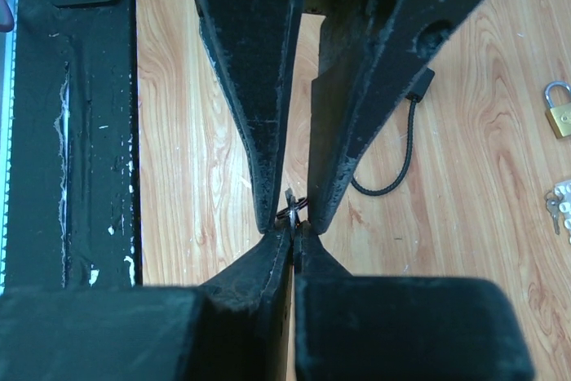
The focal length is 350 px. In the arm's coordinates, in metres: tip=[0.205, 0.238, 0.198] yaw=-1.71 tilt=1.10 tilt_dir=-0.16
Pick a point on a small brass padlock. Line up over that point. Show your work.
Small brass padlock: at (570, 120)
Spot straight below the gripper: (294, 245)
Gap right in the image ≈ 0.272 m
Gap up in the image ≈ 0.120 m
Image right, in the arm's axes = (cos(yaw), sin(yaw)) = (cos(-1.71), sin(-1.71)) = (-0.139, -0.990)
Image up, in the arm's axes = (-sin(yaw), cos(yaw)) = (0.990, -0.139)
Move = gap right × image right + gap up × image up = 0.272 × (-0.139, -0.990) + 0.120 × (0.990, -0.139) = (0.081, -0.286) m
New position = tip + move = (0.205, 0.238) + (0.081, -0.286) = (0.286, -0.048) m
Distance to move = √(0.081² + (-0.286)²) = 0.297 m
Already lined up (within 0.02 m)? 0.297 ≥ 0.02, so no
